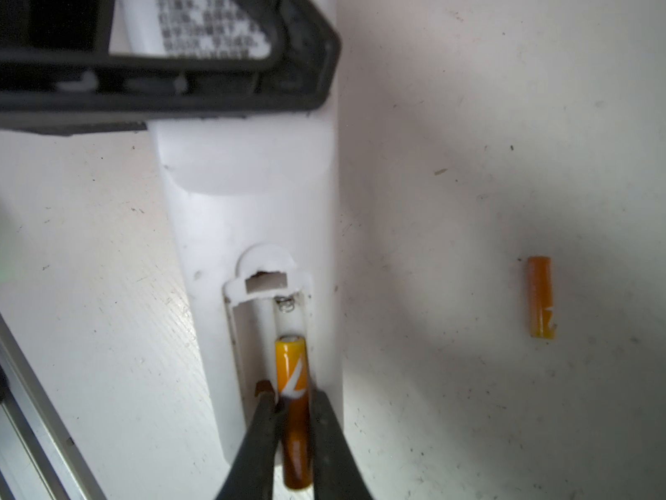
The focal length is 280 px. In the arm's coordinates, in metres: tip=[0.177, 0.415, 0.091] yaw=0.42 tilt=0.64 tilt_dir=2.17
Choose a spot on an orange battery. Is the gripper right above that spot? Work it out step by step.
Orange battery: pixel (291, 372)
Where the gripper would land: (290, 406)
Gap right in the image ≈ 0.001 m
Gap up in the image ≈ 0.013 m
Image right, in the arm's axes = (cos(yaw), sin(yaw)) = (cos(0.42), sin(0.42)) = (0.913, 0.408)
Image up, in the arm's axes = (-sin(yaw), cos(yaw)) = (-0.408, 0.913)
Move = gap right * image right + gap up * image up = 0.001 * (0.913, 0.408) + 0.013 * (-0.408, 0.913) = (-0.004, 0.012) m
Goal = tip + move = (0.177, 0.415) + (-0.004, 0.012) = (0.173, 0.427) m
Distance to move = sqrt((-0.004)^2 + 0.012^2) = 0.013 m
Lined up (within 0.02 m)? 0.013 < 0.02, so yes
